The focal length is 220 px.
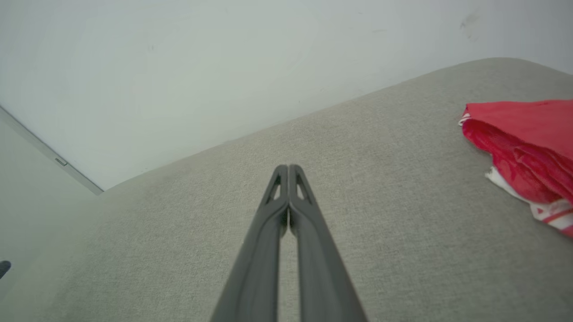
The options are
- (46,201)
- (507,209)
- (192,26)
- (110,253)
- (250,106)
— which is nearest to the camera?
(507,209)

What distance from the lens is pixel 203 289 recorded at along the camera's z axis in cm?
22.8

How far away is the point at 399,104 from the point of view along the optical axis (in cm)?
34.3

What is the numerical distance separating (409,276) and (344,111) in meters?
0.30

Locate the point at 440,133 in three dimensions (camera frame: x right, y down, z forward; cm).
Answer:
(18.9, -3.0, 26.1)

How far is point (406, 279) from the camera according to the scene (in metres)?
0.17

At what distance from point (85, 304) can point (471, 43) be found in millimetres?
897

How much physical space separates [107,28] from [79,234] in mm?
522

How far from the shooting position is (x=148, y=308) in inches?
9.38

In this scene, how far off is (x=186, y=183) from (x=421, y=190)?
388 mm

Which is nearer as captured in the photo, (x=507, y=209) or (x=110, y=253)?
(x=507, y=209)

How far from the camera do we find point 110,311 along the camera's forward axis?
10.04 inches

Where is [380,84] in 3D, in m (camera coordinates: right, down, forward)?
(0.256, -0.198, 0.582)

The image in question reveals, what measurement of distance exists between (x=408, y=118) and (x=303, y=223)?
0.30 meters

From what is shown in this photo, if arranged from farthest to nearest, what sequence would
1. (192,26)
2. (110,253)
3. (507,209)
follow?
1. (192,26)
2. (110,253)
3. (507,209)

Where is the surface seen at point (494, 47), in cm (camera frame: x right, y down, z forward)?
(51.3, -27.0, 50.7)

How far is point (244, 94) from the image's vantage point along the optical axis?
631 millimetres

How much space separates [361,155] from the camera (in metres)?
0.28

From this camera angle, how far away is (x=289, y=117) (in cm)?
66.1

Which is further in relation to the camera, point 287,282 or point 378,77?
point 378,77

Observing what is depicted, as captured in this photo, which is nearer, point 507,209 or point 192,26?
point 507,209

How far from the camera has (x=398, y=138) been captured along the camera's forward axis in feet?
0.93

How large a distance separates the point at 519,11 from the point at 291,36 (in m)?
0.53
